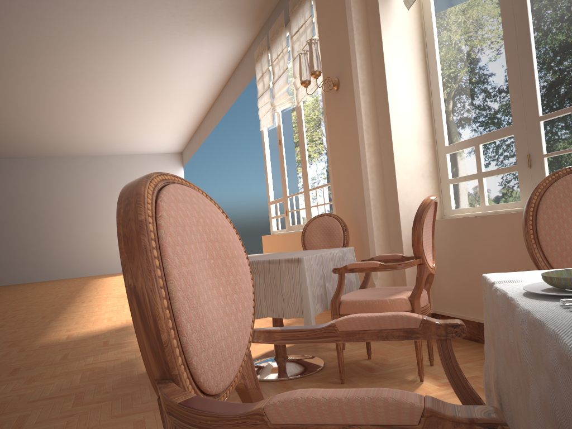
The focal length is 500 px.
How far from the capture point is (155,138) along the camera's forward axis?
1481 cm

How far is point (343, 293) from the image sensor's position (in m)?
2.90

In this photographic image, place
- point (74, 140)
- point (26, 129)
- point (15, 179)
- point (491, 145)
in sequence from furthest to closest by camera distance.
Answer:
point (15, 179) → point (74, 140) → point (26, 129) → point (491, 145)

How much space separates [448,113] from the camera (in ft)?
11.4

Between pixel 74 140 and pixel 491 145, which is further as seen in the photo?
pixel 74 140

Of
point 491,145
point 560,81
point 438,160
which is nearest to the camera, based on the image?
point 560,81

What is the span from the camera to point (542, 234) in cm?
148

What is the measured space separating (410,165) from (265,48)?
4.30 meters

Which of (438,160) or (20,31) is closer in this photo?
(438,160)

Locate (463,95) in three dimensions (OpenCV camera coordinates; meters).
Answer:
(1.19, -0.84, 3.32)

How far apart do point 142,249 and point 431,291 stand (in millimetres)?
3181

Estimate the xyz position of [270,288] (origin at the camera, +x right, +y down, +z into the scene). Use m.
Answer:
(-0.08, 0.35, 2.56)

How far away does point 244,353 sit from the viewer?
0.92 metres

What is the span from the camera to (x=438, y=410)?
505 mm

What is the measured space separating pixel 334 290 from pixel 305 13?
3968 millimetres

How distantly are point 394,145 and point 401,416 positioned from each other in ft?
10.4

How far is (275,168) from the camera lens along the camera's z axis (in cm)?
728

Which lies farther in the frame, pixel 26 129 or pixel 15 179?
pixel 15 179

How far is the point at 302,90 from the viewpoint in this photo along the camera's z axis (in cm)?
588

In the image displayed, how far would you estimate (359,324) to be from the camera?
3.28 feet

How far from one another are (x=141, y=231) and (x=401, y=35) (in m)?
3.38

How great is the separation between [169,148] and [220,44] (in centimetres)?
886

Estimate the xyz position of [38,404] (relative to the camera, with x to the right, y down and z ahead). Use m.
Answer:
(-1.35, 1.01, 2.71)
